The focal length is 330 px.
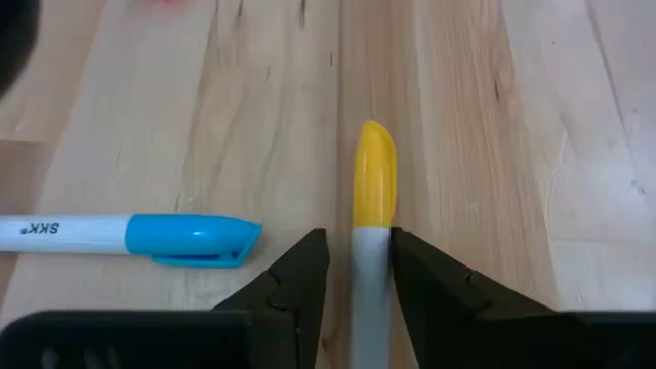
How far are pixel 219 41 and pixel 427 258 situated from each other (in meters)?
0.114

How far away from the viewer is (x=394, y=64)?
13.6 cm

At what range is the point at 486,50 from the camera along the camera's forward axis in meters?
0.142

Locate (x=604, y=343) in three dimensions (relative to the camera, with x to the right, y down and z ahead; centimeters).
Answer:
(3.0, 1.7, 3.7)

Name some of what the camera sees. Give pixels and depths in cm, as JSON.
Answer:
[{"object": "white barrel", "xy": [371, 277], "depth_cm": 9.9}, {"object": "blue-capped marker", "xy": [190, 236], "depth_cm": 9.7}, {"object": "yellow-capped marker", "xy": [374, 175], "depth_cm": 10.6}]

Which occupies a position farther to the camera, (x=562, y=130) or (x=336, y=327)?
(x=562, y=130)

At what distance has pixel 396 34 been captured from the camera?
0.463 ft

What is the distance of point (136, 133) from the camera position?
117 mm

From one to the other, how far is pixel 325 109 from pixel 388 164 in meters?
0.035

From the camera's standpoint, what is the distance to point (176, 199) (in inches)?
4.38

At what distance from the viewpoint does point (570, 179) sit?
4.97 inches

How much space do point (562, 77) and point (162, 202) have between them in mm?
168

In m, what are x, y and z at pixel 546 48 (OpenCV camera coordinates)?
(0.096, -0.062, 0.146)

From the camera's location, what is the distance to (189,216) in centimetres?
10.1

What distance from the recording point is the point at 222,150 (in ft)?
0.388

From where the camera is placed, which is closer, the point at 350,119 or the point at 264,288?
the point at 264,288

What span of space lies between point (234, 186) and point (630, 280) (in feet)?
0.470

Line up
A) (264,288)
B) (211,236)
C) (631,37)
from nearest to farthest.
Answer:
(264,288) < (211,236) < (631,37)
